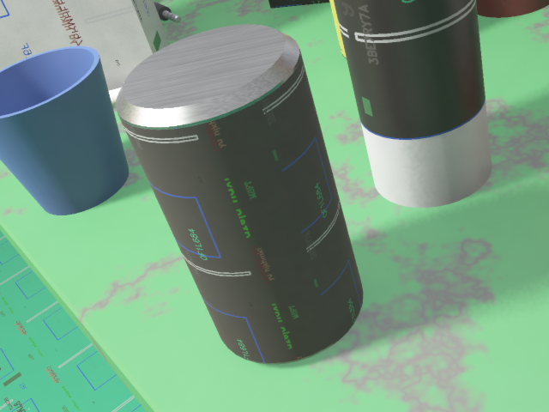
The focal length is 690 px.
Query: Tell me the distance from the camera to the can near column 247, row 188. Reply in plain English.
Result: The range from the camera to the can near column 247, row 188 is 22.5 centimeters.
Query: Tell me the distance from the camera to the surface at column 334, row 256. Reply in plain English.
Result: In this image, the depth of the surface at column 334, row 256 is roughly 26.0 centimeters.
Query: Check which of the surface at column 523, row 158 and the surface at column 274, row 379 is farther from the camera. Reply in plain English.
Result: Of the pair the surface at column 523, row 158 and the surface at column 274, row 379, the one farther out is the surface at column 523, row 158.
Query: I'd like the distance from the camera to the plug near column 166, row 13. Reply in plain English.
Result: The estimated depth of the plug near column 166, row 13 from the camera is 63.9 centimeters.
